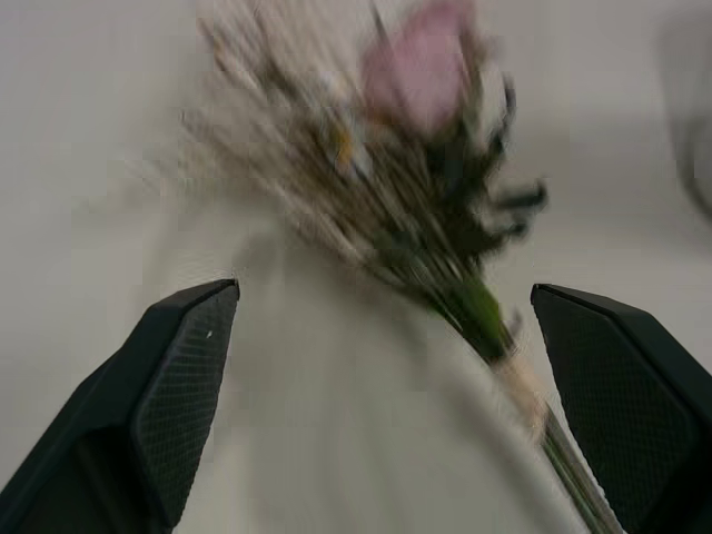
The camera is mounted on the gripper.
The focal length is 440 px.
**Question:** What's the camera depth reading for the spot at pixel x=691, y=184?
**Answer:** around 19.6 cm

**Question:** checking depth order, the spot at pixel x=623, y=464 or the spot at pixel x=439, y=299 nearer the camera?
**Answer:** the spot at pixel x=623, y=464

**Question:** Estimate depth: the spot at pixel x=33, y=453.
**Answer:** around 5.5 cm

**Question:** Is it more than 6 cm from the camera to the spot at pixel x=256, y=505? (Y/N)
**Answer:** Y

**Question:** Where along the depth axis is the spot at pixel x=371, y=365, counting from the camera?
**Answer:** around 17.0 cm

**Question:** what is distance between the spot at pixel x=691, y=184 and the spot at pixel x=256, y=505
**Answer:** around 22.7 cm

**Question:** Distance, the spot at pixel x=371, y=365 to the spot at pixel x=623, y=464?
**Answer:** around 10.8 cm

